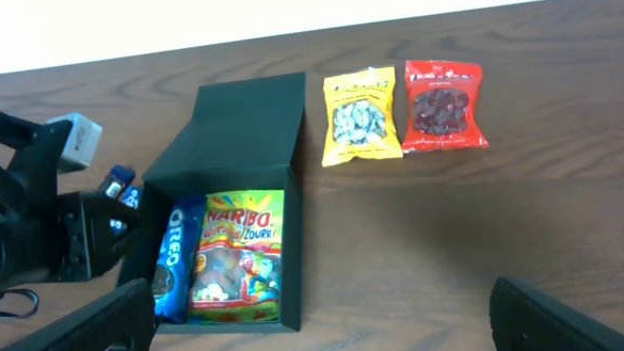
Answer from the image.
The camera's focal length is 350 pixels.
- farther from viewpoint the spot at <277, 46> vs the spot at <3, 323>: the spot at <277, 46>
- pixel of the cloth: cloth not found
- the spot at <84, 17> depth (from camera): 69.4 cm
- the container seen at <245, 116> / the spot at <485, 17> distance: 45.0 cm
